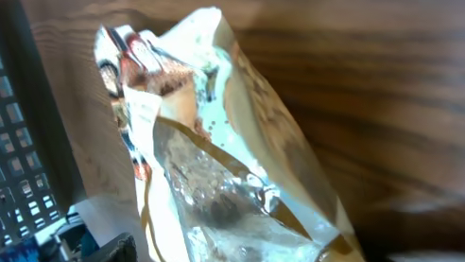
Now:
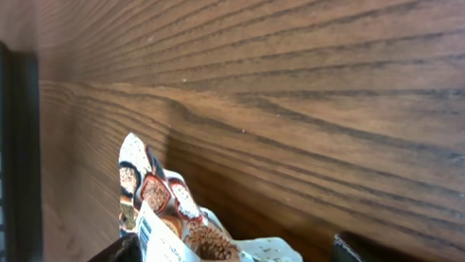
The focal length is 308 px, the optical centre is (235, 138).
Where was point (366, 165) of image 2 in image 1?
[304, 29]
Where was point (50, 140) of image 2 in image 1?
[56, 83]
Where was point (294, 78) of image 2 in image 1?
out of view
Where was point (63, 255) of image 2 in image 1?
[97, 185]
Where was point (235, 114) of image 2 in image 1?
[185, 8]
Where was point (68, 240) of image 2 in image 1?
[96, 171]
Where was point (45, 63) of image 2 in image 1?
[28, 5]
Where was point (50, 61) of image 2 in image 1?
[30, 0]
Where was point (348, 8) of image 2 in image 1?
out of view
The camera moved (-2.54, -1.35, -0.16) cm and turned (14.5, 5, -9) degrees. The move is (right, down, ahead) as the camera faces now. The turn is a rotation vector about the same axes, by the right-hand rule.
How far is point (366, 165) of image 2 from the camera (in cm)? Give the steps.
Same point in image 1: (304, 29)
Lens distortion: small
Corrected for the turn = (304, 29) rotated by (-14.5, -5, 9) degrees = (283, 121)
Parallax in x = 283 − 366 = -83 px
Pixels from centre = 283 − 235 = 48 px
Depth = (focal length × move right − pixels from centre × move ahead) / parallax = (308 × (-2.54) − 48 × (-0.16)) / (-83) = (-782.32 − (-7.68)) / (-83) = -774.64 / (-83) = 9.3 cm
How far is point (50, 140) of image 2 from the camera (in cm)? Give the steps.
Same point in image 1: (56, 83)
Lens distortion: small
Corrected for the turn = (56, 83) rotated by (-14.5, -5, 9) degrees = (28, 130)
Parallax in x = 28 − 50 = -22 px
Pixels from centre = 28 − 235 = -207 px
Depth = (focal length × move right − pixels from centre × move ahead) / parallax = (308 × (-2.54) − (-207) × (-0.16)) / (-22) = (-782.32 − 33.12) / (-22) = -815.44 / (-22) = 37.1 cm
